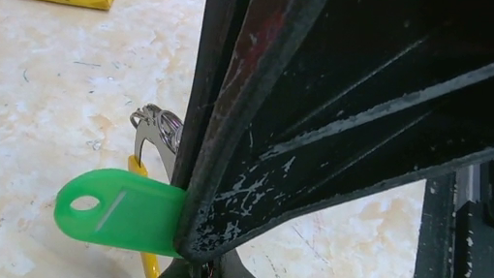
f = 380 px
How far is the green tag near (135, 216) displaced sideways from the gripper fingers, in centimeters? 1.7 centimeters left
